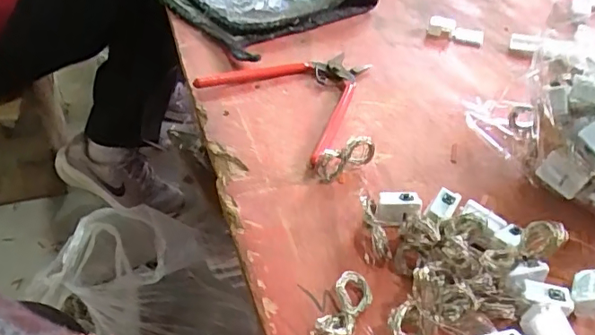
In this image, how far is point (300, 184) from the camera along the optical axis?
14.34 inches

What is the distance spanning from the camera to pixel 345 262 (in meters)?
0.315

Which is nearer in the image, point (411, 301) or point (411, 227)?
point (411, 301)

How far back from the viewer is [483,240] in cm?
30.6

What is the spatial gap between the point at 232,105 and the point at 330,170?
0.374 ft

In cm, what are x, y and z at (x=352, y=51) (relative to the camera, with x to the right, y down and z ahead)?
(5.4, -11.5, 51.6)

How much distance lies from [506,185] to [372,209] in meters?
0.111

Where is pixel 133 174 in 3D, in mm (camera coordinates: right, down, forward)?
(-323, 13, 1025)

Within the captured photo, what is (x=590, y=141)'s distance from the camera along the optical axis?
30.7cm

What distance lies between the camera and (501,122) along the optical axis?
0.419 m

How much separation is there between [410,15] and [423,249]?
38.0 cm

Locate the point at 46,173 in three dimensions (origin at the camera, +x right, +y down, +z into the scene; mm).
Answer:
(-501, 12, 1040)

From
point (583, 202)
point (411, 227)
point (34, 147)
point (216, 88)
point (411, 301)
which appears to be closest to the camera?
point (411, 301)

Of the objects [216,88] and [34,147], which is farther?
[34,147]

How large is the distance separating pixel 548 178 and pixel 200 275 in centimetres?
56.1

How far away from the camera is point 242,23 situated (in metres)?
0.518

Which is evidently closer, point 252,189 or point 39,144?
point 252,189

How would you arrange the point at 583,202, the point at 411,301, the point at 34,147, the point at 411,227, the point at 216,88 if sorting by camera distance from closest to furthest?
the point at 411,301 < the point at 411,227 < the point at 583,202 < the point at 216,88 < the point at 34,147

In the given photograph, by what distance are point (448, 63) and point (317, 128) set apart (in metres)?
0.186

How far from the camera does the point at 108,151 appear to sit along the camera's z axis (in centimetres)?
100.1

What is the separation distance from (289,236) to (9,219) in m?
0.974

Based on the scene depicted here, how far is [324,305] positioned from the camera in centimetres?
29.4

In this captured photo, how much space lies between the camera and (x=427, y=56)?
52.4 cm
